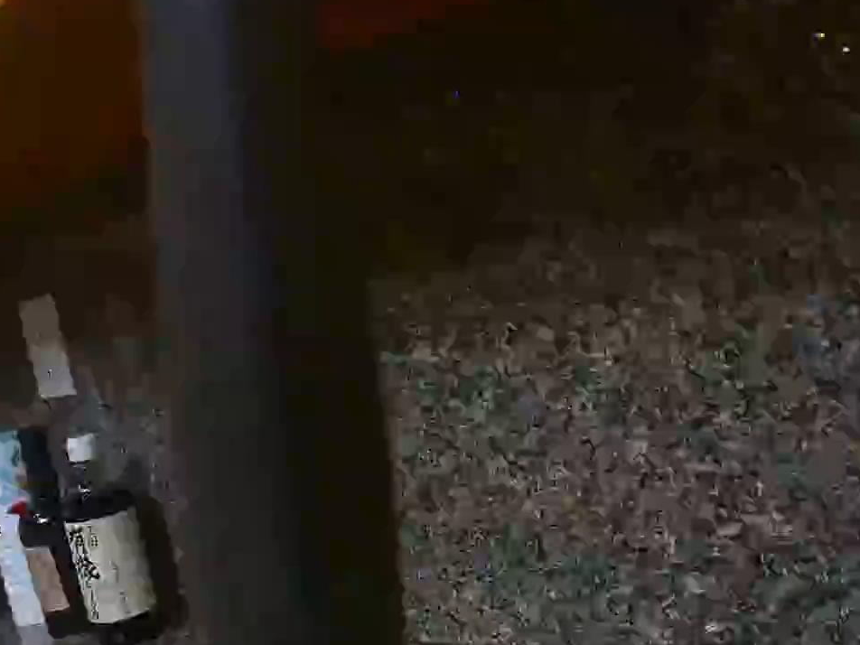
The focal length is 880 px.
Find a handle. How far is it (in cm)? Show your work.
Location: (267, 356)
Endpoints: (163, 335), (365, 316)
Size in the image = sqrt((365 - 163)**2 + (335 - 316)**2) = 203 px
Actual size ~ 1.9 cm
Distance = focal length * actual size / size in the image = 880 * 1.9 / 203 = 8.2 cm
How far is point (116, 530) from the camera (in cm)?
82.4
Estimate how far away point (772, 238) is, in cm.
46.4
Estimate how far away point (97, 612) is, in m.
0.832
